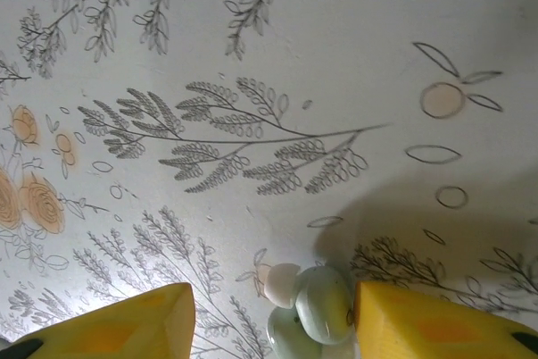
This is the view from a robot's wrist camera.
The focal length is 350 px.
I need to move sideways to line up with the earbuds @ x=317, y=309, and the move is 11 millimeters to the right.
